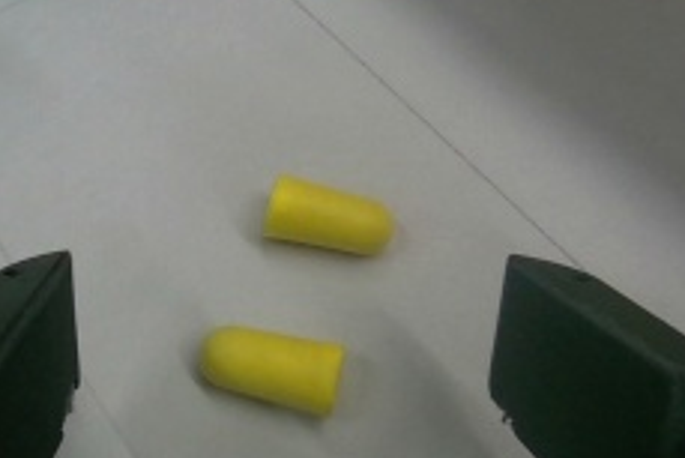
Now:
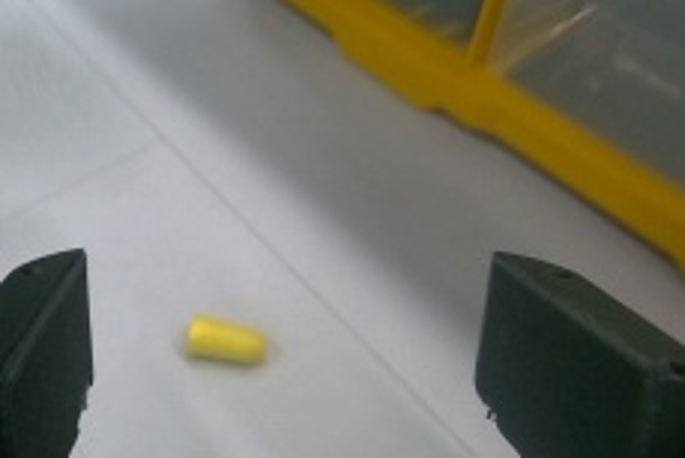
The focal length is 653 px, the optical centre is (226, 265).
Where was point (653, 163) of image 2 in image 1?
out of view
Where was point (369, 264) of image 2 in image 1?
[534, 107]
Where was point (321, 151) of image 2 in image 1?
out of view
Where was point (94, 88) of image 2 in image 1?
out of view
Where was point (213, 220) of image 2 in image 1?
[288, 34]
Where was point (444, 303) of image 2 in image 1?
[655, 168]
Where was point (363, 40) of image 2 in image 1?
out of view
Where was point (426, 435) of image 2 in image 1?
hidden
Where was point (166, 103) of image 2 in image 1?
out of view
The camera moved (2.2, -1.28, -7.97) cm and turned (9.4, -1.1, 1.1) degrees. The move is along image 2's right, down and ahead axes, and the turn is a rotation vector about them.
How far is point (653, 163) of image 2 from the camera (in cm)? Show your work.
Match in image 1: out of view, so can't triangulate
Depth by eye ≈ 21.3 cm
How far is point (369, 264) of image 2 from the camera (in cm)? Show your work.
Match in image 1: (534, 107)
Lens distortion: small
Corrected for the turn = (534, 107) rotated by (-9.4, 1.1, -1.1) degrees = (539, 210)
Disparity in x = 539 − 369 = 170 px
Pixels from centre = 539 − 226 = 313 px
Depth = (focal length × move right − pixels from centre × move ahead) ÷ disparity = (653 × 2.2 − 313 × (-7.97)) ÷ 170 = (1436.6 − (-2494.61)) ÷ 170 = 3931.21 ÷ 170 = 23.1 cm
